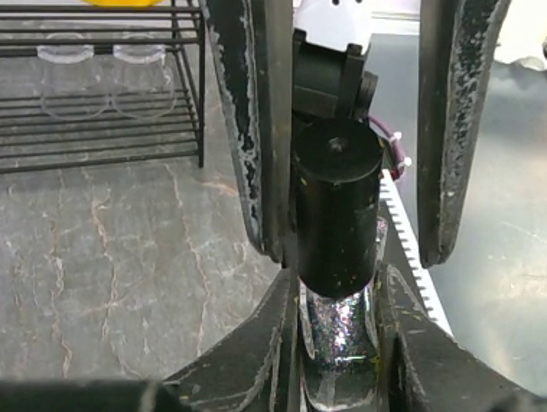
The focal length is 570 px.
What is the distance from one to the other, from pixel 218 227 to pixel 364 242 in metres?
0.422

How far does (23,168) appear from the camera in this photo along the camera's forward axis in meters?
0.540

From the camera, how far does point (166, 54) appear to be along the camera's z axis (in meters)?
0.682

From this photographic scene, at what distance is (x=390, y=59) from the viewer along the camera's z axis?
0.746 meters

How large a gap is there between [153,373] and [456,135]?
37.7cm

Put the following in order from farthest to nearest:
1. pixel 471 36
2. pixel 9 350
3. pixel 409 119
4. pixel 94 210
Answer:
pixel 409 119
pixel 94 210
pixel 9 350
pixel 471 36

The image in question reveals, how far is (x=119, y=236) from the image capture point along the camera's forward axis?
0.503 meters

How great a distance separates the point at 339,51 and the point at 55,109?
1.007 feet

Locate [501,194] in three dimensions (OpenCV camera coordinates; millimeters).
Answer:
(246, -13, 586)

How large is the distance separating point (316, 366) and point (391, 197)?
1.531 ft

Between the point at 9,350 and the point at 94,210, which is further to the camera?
the point at 94,210

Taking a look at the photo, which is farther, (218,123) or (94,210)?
(218,123)

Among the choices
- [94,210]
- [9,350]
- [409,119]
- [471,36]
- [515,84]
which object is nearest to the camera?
[471,36]

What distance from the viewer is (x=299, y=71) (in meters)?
0.474

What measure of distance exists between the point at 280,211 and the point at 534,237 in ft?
1.690

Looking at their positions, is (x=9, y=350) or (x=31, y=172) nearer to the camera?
(x=9, y=350)

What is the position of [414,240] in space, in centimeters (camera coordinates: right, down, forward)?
(13.5, 3.3, 52.9)

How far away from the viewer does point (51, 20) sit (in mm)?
654

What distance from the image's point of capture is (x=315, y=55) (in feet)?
1.527

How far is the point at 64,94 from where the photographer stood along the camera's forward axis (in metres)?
0.617

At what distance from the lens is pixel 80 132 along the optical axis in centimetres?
58.3

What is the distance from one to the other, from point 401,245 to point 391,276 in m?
0.405

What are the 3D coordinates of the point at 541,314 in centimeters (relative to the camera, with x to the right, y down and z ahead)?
(24.2, 9.8, 48.4)
